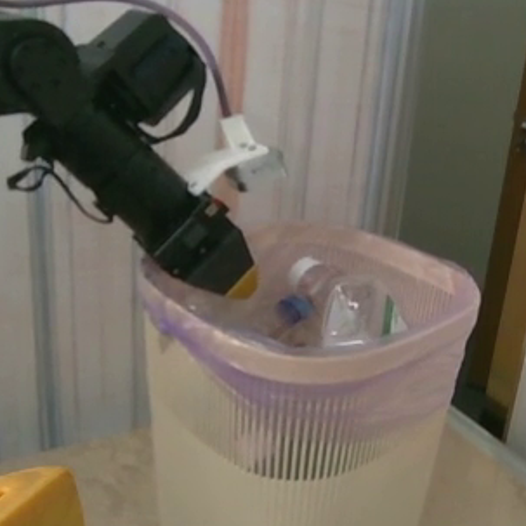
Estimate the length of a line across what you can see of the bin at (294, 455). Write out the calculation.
Real size ≈ 23.8 cm
Edges: (152, 404), (427, 478)
Size in the image = √((427 − 152)² + (478 − 404)²) = 285 px
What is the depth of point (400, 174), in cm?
100.4
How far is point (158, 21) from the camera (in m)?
0.456
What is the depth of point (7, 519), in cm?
7.6
